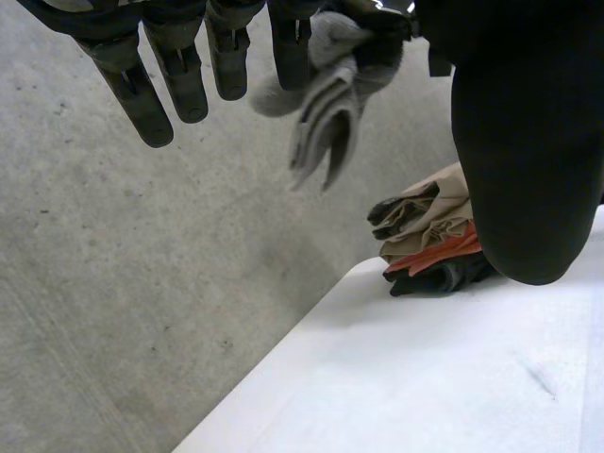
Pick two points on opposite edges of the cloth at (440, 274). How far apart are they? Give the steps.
Real size: about 4.7 cm
Opposite edges: (438, 263), (444, 291)
Size in pixels = sqrt((444 - 438)^2 + (291 - 263)^2) = 29 px
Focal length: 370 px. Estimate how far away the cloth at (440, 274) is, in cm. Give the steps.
Distance = focal length * real size / size in pixels = 370 * 4.7 / 29 = 60.0 cm
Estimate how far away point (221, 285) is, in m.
0.72
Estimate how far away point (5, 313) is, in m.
0.50
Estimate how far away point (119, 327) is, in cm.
58.8
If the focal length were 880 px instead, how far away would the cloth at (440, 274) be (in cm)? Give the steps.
Distance = focal length * real size / size in pixels = 880 * 4.7 / 29 = 142.6 cm
